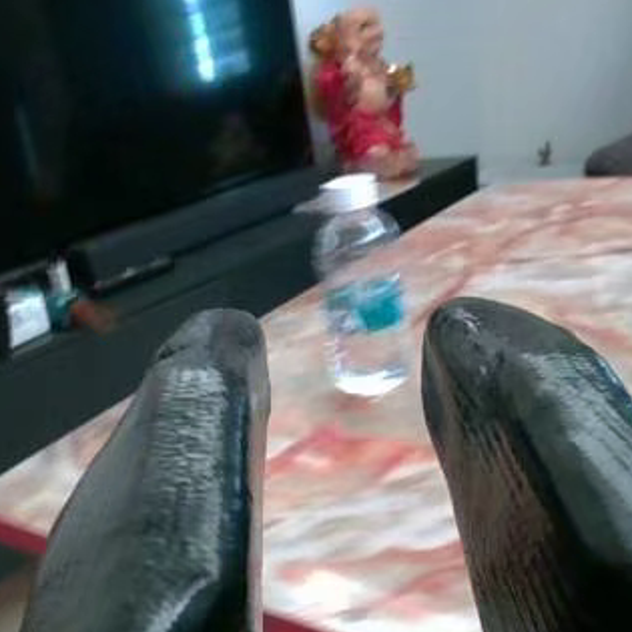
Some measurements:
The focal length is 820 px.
To grasp the bottle at (366, 328), the gripper must open about 4.8 centimetres.
Looking through the camera, the bottle at (366, 328) is about 50.8 centimetres away.
The physical length of the bottle at (366, 328) comes to roughly 13.8 centimetres.
